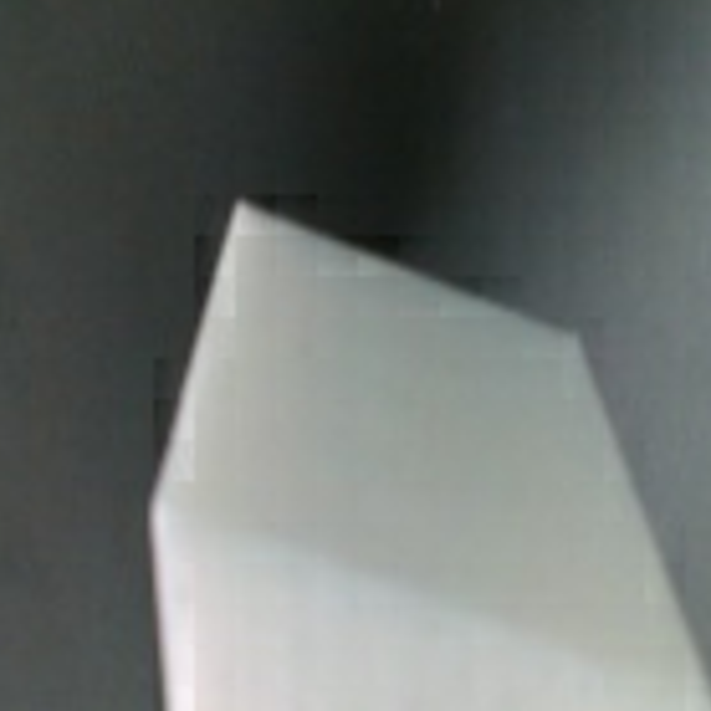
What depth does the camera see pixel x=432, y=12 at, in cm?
11.9 centimetres
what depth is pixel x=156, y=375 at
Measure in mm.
133 millimetres
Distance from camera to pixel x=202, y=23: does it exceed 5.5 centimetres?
yes
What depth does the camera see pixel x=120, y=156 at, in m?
0.125 metres
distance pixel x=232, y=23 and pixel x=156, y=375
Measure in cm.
3.5 centimetres
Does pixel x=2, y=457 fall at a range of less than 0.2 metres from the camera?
yes
